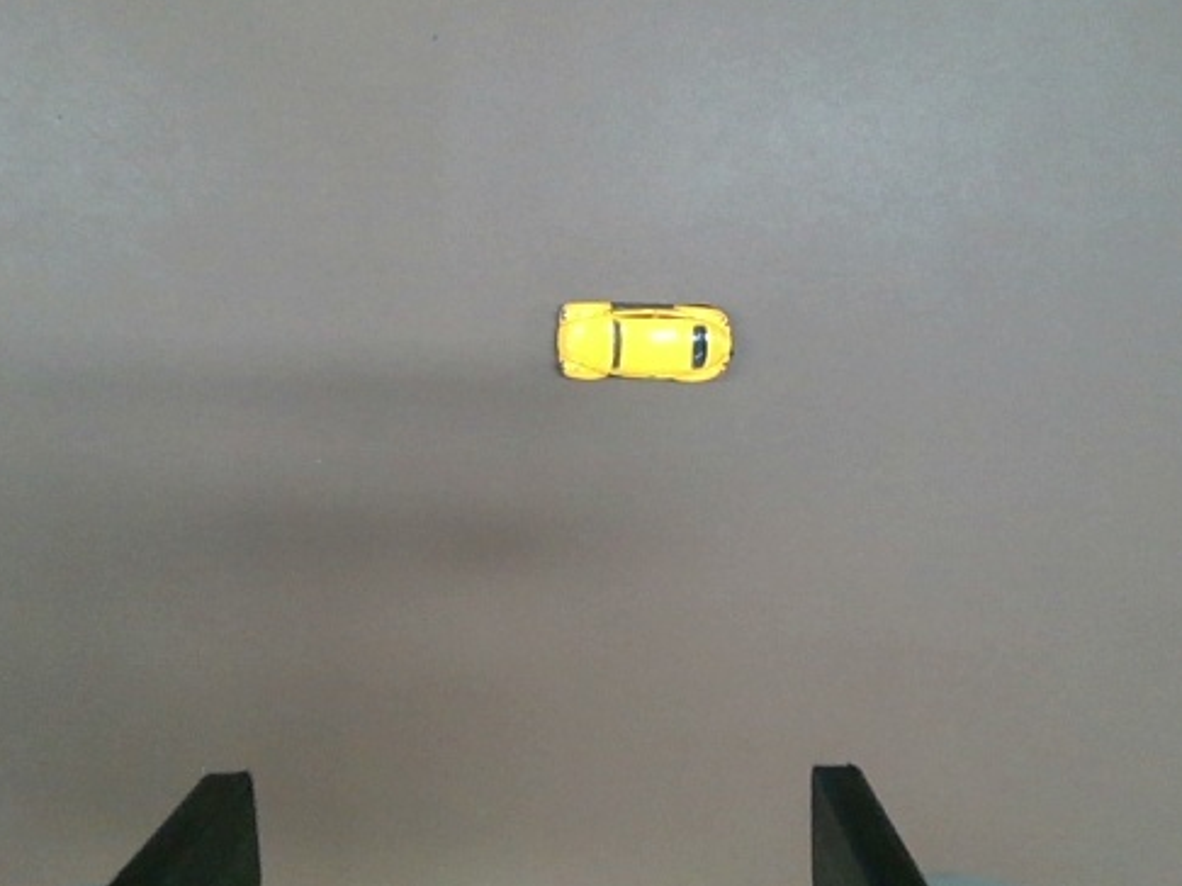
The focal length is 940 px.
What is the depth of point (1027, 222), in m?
0.562
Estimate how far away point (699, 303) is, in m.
0.585
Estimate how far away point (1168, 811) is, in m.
0.631
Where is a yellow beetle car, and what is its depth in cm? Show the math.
Location: (606, 339)
Opposite edges: (557, 339), (730, 343)
Size in pixels = √((730 - 557)² + (343 - 339)²) = 173 px
Physical size ≈ 10.3 cm
Depth = focal length · physical size / size in pixels = 940 · 10.3 / 173 = 56.0 cm
